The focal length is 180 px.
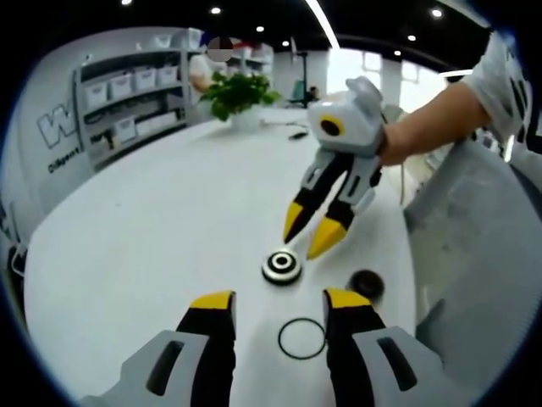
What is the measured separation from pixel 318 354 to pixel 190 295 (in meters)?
0.15

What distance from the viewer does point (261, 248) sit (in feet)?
0.74

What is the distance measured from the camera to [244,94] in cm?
64.3

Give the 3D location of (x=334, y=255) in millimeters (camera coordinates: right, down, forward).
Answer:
(73, 59, 212)

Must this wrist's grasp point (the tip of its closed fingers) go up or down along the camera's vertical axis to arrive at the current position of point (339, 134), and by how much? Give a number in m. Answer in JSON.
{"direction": "up", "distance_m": 0.135}

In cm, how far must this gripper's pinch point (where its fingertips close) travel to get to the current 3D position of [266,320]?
6.1

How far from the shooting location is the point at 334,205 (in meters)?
0.18

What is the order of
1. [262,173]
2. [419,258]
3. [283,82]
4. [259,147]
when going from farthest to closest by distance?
1. [283,82]
2. [259,147]
3. [262,173]
4. [419,258]

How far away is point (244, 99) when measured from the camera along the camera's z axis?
65.7 centimetres

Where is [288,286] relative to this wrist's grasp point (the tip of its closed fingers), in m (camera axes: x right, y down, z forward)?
(0.009, 0.025, 0.065)

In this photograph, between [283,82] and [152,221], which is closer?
[152,221]

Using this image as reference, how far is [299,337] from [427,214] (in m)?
0.29

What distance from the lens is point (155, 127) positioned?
1.86 meters

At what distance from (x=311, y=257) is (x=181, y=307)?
0.495 feet

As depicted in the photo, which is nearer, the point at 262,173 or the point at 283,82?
the point at 262,173

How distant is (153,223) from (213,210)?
11.6 centimetres

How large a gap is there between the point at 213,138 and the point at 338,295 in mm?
773

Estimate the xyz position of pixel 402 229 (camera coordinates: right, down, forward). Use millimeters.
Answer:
(207, 35, 242)

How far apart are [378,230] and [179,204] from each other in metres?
0.35

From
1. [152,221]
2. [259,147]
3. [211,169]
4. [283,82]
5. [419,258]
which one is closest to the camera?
[419,258]

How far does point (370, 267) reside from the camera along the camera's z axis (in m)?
0.19

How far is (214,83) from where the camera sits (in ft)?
2.12

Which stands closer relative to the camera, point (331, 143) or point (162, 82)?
point (331, 143)

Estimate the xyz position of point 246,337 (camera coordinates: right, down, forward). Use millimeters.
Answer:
(-28, 120, 133)

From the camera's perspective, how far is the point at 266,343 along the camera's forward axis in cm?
12.9

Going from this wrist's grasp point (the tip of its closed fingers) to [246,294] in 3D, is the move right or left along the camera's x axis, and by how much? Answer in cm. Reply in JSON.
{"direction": "left", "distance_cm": 3.6}

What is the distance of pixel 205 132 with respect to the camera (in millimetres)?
854
